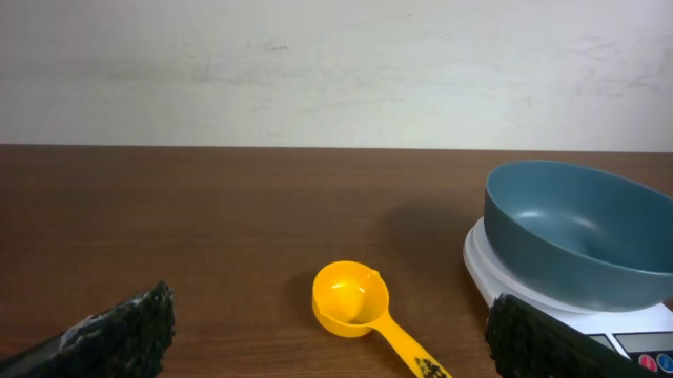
Prompt: If this photo were flipped vertically, which side would the bowl at 578,222 be on, right or left?
Response: right

Prompt: Which way should the gripper drift, right or left, to steer clear of the scale at 634,332?
Response: left

